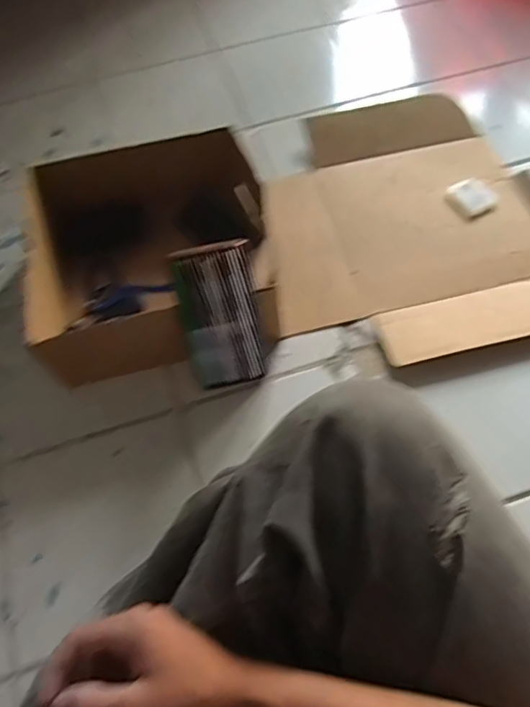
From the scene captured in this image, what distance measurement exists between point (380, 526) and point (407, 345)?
1.043 ft

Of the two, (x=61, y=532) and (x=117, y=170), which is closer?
(x=61, y=532)

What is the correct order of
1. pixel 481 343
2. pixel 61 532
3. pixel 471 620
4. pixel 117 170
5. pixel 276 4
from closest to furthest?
pixel 471 620 < pixel 61 532 < pixel 481 343 < pixel 117 170 < pixel 276 4

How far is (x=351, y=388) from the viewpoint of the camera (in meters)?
0.359

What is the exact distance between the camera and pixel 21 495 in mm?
572

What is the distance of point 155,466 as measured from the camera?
56.9 centimetres

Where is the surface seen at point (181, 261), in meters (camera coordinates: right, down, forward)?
(-0.078, -0.086, 0.517)

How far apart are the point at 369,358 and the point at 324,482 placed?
0.969ft

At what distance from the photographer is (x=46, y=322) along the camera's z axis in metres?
0.585

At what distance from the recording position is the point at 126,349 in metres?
0.572

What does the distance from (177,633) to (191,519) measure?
102mm

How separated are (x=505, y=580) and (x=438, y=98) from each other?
0.659 meters

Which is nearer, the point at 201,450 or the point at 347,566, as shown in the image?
the point at 347,566

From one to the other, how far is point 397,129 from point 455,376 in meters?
0.371

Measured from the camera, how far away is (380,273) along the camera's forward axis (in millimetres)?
671

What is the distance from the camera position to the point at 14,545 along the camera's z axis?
1.802ft

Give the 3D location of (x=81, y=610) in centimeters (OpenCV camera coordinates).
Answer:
(-17.3, 24.1, 51.6)

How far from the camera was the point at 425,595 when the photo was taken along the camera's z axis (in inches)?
12.33

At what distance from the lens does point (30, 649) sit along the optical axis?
1.622ft

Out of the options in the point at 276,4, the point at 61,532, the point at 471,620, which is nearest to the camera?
the point at 471,620

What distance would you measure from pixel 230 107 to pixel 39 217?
0.378m

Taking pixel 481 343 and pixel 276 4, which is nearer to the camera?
pixel 481 343

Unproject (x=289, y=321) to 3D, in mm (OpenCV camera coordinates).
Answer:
(28, -37, 642)
